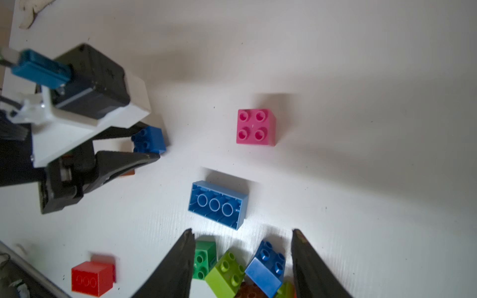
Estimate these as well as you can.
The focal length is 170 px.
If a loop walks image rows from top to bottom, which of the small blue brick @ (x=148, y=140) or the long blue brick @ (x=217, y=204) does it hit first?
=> the small blue brick
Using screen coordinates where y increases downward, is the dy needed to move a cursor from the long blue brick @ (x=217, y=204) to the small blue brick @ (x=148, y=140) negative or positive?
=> negative
